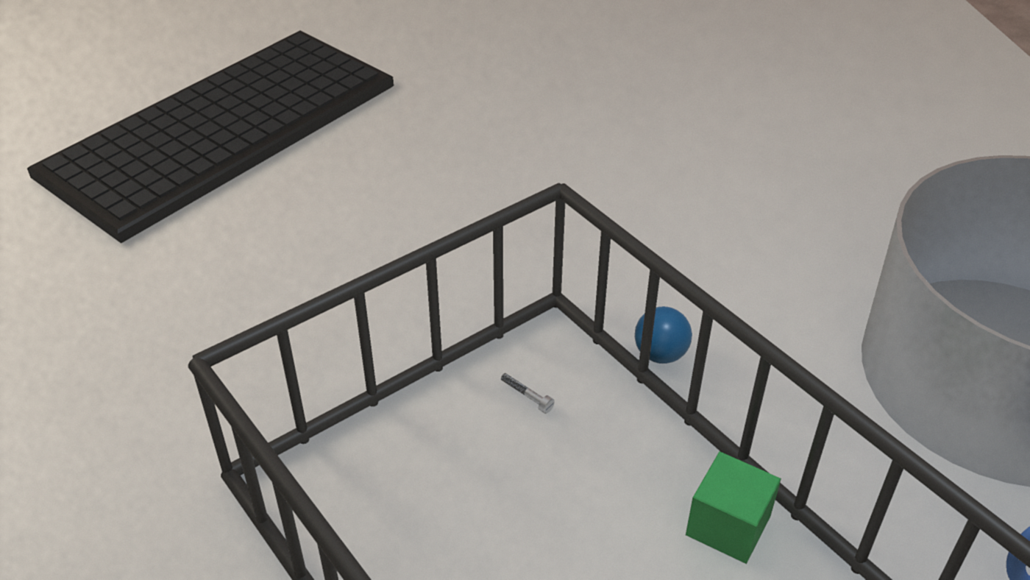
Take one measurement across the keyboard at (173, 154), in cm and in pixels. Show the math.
Physical span: about 29.7 cm
Edge pixels: (70, 206), (360, 61)
Apparent span = sqrt((360 - 70)^2 + (206 - 61)^2) = 324 px
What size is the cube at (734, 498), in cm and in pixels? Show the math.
Physical span: about 5.4 cm
Edge pixels: (712, 547), (751, 465)
Apparent span = sqrt((751 - 712)^2 + (547 - 465)^2) = 91 px
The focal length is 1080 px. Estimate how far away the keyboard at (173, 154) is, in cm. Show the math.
Depth = focal length * physical span / apparent span = 1080 * 29.7 / 324 = 99.0 cm
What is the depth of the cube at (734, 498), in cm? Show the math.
Depth = focal length * physical span / apparent span = 1080 * 5.4 / 91 = 64.1 cm
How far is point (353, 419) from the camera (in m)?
0.720
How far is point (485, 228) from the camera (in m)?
0.694
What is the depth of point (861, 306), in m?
0.801
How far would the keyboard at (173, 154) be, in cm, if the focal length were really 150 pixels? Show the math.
Depth = focal length * physical span / apparent span = 150 * 29.7 / 324 = 13.8 cm
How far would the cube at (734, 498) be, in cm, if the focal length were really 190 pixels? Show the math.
Depth = focal length * physical span / apparent span = 190 * 5.4 / 91 = 11.3 cm
